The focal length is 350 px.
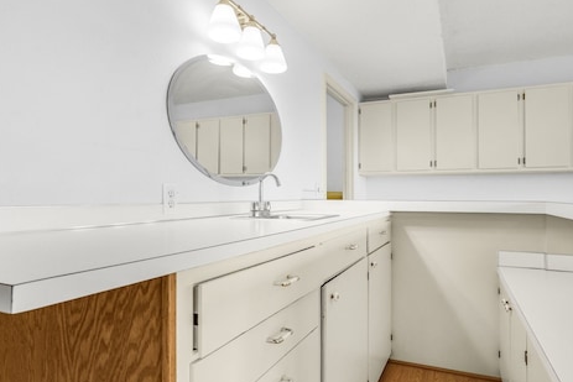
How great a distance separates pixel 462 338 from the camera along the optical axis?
2.12 m

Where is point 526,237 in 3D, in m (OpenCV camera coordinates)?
(1.39, 0.27, 1.96)

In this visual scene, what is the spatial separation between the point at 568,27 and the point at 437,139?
132 centimetres

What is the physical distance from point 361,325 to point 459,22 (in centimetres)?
249

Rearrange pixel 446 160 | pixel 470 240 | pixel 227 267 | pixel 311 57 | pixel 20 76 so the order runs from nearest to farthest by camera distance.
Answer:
pixel 227 267 → pixel 20 76 → pixel 470 240 → pixel 311 57 → pixel 446 160

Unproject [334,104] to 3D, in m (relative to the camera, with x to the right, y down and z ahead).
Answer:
(0.63, -1.10, 4.51)

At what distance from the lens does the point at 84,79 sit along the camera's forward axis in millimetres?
1101

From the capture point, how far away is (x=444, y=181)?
374cm

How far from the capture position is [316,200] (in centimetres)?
241

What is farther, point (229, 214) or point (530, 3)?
point (530, 3)

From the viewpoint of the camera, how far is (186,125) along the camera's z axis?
146 centimetres

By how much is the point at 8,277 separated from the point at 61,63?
0.84 meters

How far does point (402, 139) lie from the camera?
11.9 feet

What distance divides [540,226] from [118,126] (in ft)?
7.12

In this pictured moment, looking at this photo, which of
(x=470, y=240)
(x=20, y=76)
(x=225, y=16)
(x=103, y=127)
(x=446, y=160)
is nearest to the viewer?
(x=20, y=76)

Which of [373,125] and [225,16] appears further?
[373,125]

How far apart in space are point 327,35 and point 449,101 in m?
1.63

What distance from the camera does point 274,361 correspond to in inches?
36.0

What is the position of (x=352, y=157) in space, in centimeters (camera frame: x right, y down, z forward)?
(71, -35, 376)

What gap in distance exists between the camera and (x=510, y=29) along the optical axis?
284 centimetres

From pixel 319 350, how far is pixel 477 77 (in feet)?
11.7

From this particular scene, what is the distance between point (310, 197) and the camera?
2550mm

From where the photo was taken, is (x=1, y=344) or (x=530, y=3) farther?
(x=530, y=3)
